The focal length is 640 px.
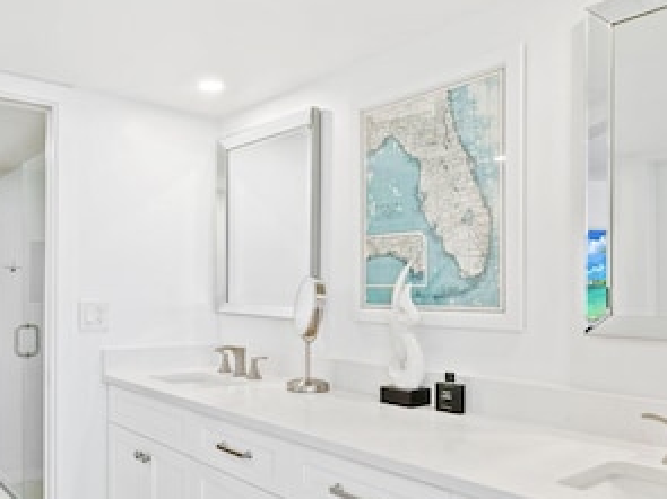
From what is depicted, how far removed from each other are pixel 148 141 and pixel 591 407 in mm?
1999

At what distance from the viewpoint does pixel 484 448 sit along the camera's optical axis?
57.8 inches

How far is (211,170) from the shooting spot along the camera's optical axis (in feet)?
9.70

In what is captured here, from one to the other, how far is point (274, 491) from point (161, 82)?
5.38 ft

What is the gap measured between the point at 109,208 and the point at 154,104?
508 millimetres

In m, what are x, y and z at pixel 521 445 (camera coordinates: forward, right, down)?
(1.51, 0.43, 0.46)

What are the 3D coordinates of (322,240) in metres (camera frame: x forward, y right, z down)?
(2.46, -0.06, -0.02)

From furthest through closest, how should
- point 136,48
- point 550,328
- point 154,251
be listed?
1. point 154,251
2. point 136,48
3. point 550,328

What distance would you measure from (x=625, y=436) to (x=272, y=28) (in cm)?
152

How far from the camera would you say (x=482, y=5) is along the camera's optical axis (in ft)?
6.57

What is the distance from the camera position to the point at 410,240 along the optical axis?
7.08 ft

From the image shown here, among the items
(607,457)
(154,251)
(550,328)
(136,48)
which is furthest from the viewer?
(154,251)

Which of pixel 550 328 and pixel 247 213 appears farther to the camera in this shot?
pixel 247 213

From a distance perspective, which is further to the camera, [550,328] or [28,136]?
[28,136]

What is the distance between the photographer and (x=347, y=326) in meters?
2.34

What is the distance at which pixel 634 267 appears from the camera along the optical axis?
5.44ft

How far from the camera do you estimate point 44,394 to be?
2678 mm

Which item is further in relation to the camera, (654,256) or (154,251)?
(154,251)

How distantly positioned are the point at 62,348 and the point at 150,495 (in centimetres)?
69

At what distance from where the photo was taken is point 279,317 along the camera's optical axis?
2.57m

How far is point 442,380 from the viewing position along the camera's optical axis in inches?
77.9

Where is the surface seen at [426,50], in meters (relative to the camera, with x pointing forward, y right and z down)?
(2.19, 0.27, -0.61)

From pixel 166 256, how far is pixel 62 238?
18.7 inches
